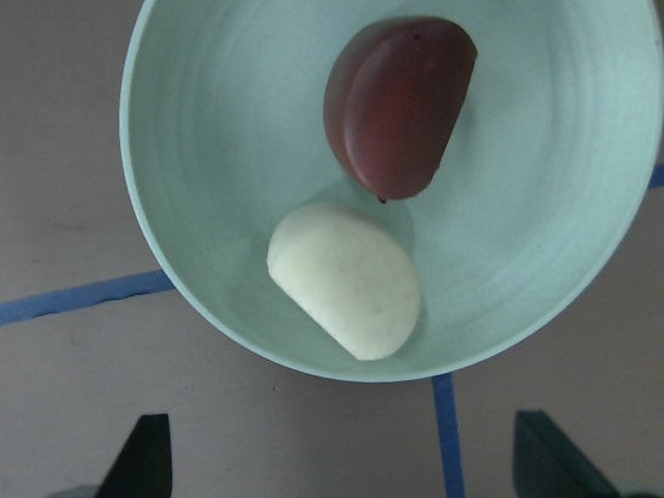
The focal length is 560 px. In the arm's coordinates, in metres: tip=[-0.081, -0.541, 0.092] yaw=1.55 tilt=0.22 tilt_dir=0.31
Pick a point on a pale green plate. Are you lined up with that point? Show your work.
Pale green plate: pixel (220, 113)
Where the gripper would land: (317, 336)
Error right in the image ≈ -0.034 m
Error up in the image ≈ 0.079 m
Image right, in the arm's axes = (cos(yaw), sin(yaw)) = (cos(1.55), sin(1.55)) = (0.021, 1.000)
Image up, in the arm's axes = (-sin(yaw), cos(yaw)) = (-1.000, 0.021)
Move = error right * image right + error up * image up = -0.034 * (0.021, 1.000) + 0.079 * (-1.000, 0.021) = (-0.080, -0.032) m
Goal = tip + move = (-0.081, -0.541) + (-0.080, -0.032) = (-0.161, -0.573) m
Distance to move = sqrt((-0.080)^2 + (-0.032)^2) = 0.086 m
Lined up (within 0.02 m)? 0.086 >= 0.02, so no
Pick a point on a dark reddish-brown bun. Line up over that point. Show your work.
Dark reddish-brown bun: pixel (395, 105)
Where the gripper would land: (317, 336)
Error right in the image ≈ 0.025 m
Error up in the image ≈ 0.086 m
Image right, in the arm's axes = (cos(yaw), sin(yaw)) = (cos(1.55), sin(1.55)) = (0.021, 1.000)
Image up, in the arm's axes = (-sin(yaw), cos(yaw)) = (-1.000, 0.021)
Move = error right * image right + error up * image up = 0.025 * (0.021, 1.000) + 0.086 * (-1.000, 0.021) = (-0.085, 0.027) m
Goal = tip + move = (-0.081, -0.541) + (-0.085, 0.027) = (-0.166, -0.514) m
Distance to move = sqrt((-0.085)^2 + 0.027^2) = 0.089 m
Lined up already (within 0.02 m)? 0.089 >= 0.02, so no
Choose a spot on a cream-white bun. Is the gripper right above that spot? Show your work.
Cream-white bun: pixel (346, 278)
Where the gripper would land: (317, 336)
Error right in the image ≈ 0.010 m
Error up in the image ≈ 0.024 m
Image right, in the arm's axes = (cos(yaw), sin(yaw)) = (cos(1.55), sin(1.55)) = (0.021, 1.000)
Image up, in the arm's axes = (-sin(yaw), cos(yaw)) = (-1.000, 0.021)
Move = error right * image right + error up * image up = 0.010 * (0.021, 1.000) + 0.024 * (-1.000, 0.021) = (-0.024, 0.011) m
Goal = tip + move = (-0.081, -0.541) + (-0.024, 0.011) = (-0.105, -0.530) m
Distance to move = sqrt((-0.024)^2 + 0.011^2) = 0.026 m
Lined up (within 0.02 m)? 0.026 >= 0.02, so no
